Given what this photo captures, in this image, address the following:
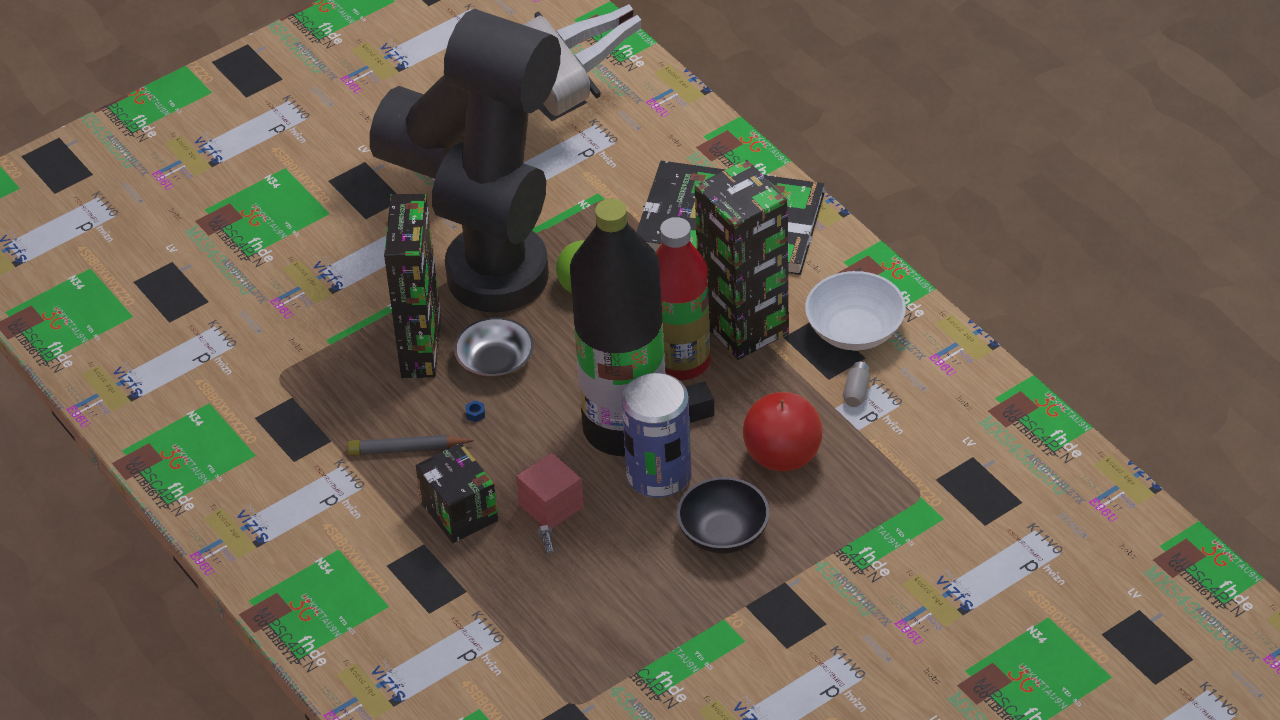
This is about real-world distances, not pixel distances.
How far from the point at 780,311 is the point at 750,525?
0.865 ft

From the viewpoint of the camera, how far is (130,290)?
11.653 feet

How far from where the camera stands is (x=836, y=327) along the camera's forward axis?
3468 millimetres

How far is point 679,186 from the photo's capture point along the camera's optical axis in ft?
11.813

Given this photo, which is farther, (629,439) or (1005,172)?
(1005,172)

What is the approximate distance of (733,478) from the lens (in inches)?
129.87

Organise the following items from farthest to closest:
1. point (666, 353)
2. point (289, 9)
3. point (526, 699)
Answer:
1. point (289, 9)
2. point (666, 353)
3. point (526, 699)

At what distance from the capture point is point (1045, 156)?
462.6 centimetres

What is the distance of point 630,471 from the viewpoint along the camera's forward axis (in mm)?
3312

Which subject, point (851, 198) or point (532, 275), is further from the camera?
point (851, 198)

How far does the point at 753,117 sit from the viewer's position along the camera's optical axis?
4704 millimetres

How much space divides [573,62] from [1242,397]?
118.4 centimetres

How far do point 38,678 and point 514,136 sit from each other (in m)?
1.113

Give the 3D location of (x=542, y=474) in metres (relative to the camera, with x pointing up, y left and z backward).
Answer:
(-0.114, 0.097, -3.290)

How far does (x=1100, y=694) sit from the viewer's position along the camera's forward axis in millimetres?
3137

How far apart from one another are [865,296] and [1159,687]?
0.572 meters

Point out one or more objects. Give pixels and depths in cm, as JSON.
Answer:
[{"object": "bottle", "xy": [683, 302], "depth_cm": 334.5}, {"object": "nut", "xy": [475, 415], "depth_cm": 339.5}]

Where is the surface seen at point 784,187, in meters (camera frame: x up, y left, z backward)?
(0.188, -0.157, -3.593)
